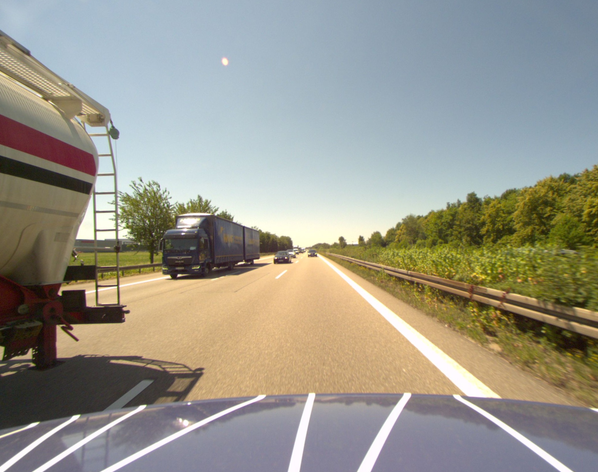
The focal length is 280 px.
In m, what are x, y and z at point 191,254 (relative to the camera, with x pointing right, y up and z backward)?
(-6.24, -1.16, -16.73)

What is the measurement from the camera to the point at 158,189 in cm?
3612

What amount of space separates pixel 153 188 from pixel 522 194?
6579cm

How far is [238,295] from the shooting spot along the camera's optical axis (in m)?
10.4

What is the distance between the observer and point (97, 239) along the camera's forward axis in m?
4.51

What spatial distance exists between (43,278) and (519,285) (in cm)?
711

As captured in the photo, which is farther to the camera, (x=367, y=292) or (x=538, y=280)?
(x=367, y=292)

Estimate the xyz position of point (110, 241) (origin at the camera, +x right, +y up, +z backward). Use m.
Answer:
(-2.89, -0.10, -4.49)

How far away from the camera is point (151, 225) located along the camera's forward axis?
3317 cm

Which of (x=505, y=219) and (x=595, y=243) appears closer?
(x=595, y=243)

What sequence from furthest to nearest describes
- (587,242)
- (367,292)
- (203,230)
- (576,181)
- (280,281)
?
(576,181), (587,242), (203,230), (280,281), (367,292)

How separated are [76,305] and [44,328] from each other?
65 centimetres

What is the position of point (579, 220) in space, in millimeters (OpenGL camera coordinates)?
(39064, 2110, -37568)

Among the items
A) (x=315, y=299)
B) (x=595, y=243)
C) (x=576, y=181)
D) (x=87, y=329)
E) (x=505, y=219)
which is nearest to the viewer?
(x=87, y=329)

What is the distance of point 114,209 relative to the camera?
4388 millimetres

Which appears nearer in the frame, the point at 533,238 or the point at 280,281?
the point at 280,281

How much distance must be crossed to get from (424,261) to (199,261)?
42.1ft

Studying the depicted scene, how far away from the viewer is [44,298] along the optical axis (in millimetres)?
3493

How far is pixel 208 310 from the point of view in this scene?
26.4ft

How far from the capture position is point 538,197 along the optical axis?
153 feet

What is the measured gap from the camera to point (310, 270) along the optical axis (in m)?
21.5

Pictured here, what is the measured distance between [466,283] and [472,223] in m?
72.9

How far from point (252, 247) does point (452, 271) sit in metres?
25.2
